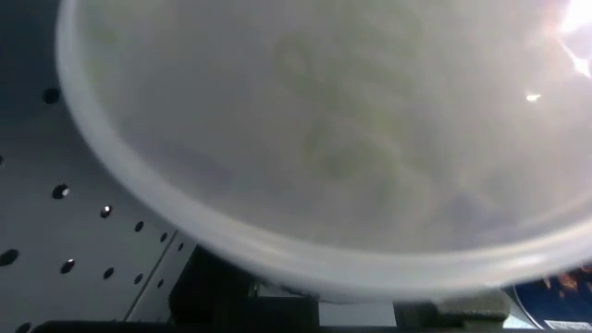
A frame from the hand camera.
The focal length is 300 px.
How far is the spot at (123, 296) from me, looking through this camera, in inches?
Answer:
~6.2 inches
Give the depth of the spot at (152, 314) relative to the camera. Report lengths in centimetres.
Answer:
~19.1 centimetres
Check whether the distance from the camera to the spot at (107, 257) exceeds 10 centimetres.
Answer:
yep
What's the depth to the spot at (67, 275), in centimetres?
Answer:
~11.9 centimetres
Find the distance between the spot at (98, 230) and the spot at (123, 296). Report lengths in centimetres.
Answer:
~5.1 centimetres
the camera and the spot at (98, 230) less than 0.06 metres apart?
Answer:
nope
